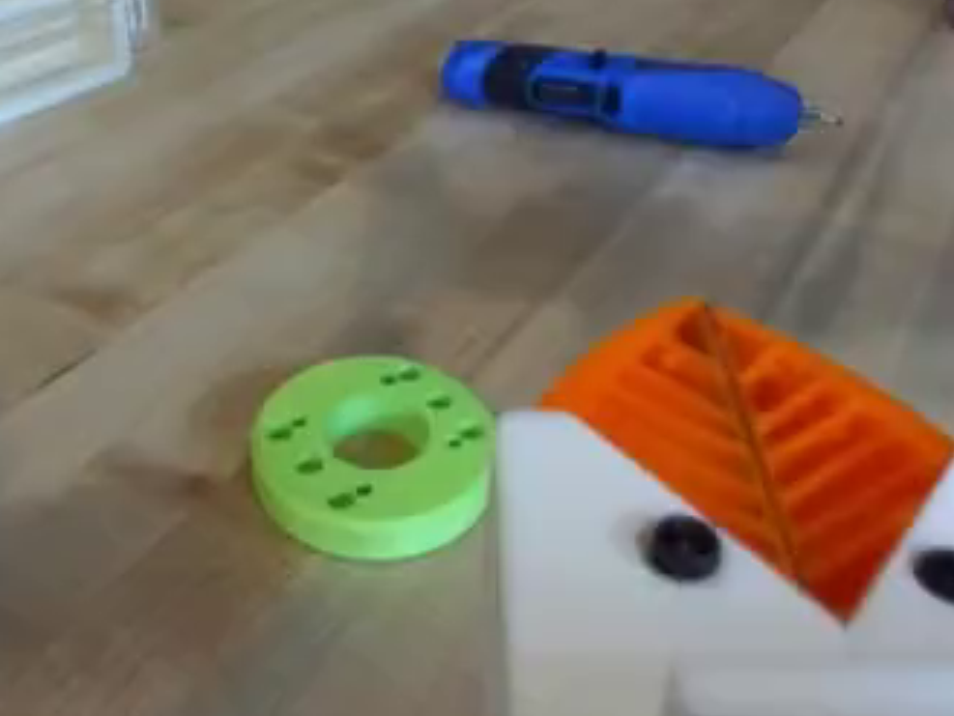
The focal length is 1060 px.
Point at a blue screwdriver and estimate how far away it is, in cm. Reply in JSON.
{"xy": [703, 105], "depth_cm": 60.3}
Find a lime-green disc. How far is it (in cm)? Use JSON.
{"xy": [375, 430], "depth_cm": 40.5}
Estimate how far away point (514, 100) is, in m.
0.632
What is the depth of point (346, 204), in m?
0.552
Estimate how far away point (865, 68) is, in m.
0.743
